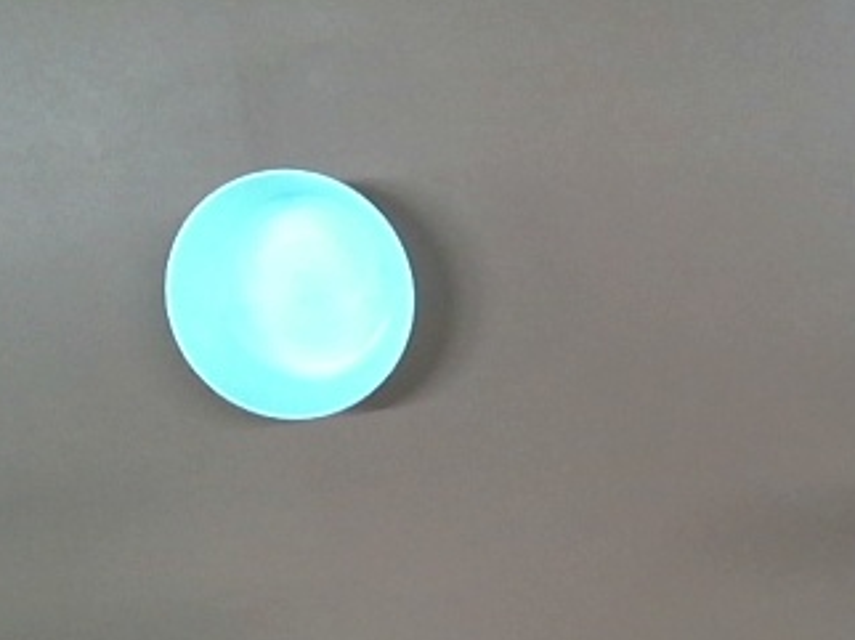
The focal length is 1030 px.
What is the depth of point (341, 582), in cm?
56.6
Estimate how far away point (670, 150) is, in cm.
51.2
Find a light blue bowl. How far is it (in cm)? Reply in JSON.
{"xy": [290, 293], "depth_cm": 52.9}
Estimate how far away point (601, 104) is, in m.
0.51
